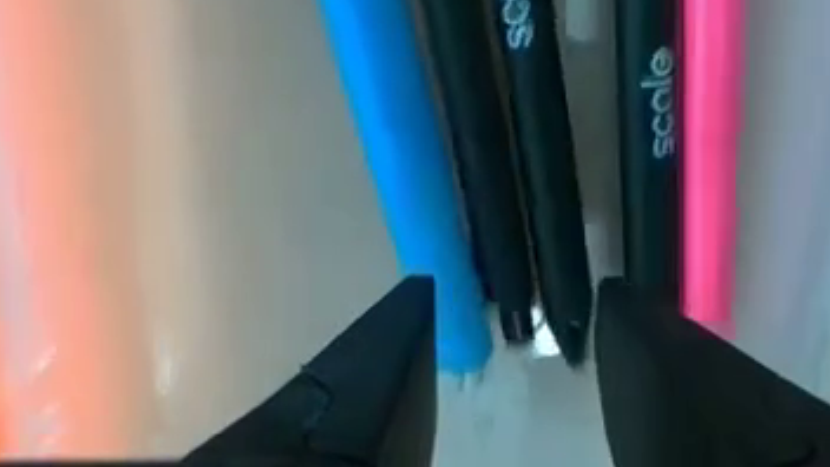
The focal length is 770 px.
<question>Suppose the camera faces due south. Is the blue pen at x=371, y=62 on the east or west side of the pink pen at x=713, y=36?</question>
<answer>east</answer>
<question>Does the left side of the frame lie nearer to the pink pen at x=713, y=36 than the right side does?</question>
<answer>no</answer>
